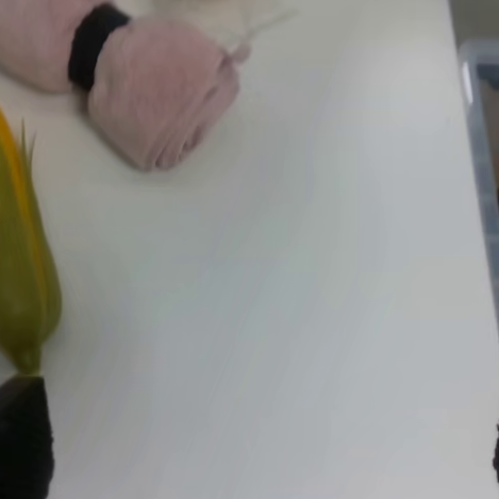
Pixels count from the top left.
I need the approach-axis distance from the fingertips to the pink towel roll at [109, 70]. Tell me briefly.
Answer: Close to 12.9 inches.
Is the pink towel roll at [109, 70] sitting left or right of the fingertips? Tell me briefly.
Answer: Left, no doubt.
What vertical jog, in the tool frame, puts the fingertips in line with the pink towel roll at [109, 70]? Tell me briefly.
Answer: 0.9 inches up in the tool frame.
